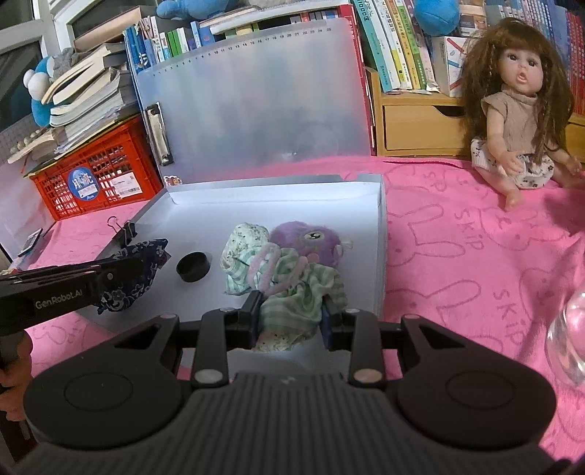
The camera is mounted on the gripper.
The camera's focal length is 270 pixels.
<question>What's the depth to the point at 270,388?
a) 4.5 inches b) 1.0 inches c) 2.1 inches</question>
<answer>c</answer>
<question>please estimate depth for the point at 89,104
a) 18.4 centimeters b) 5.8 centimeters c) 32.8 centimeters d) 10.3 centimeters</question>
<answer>c</answer>
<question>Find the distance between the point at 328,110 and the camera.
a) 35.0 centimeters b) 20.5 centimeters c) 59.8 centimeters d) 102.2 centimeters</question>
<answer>a</answer>
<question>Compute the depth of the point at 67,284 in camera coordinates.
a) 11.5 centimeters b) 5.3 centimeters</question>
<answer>a</answer>
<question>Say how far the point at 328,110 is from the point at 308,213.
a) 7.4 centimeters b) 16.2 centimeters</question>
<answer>b</answer>
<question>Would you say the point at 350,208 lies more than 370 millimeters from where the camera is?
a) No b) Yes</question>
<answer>a</answer>
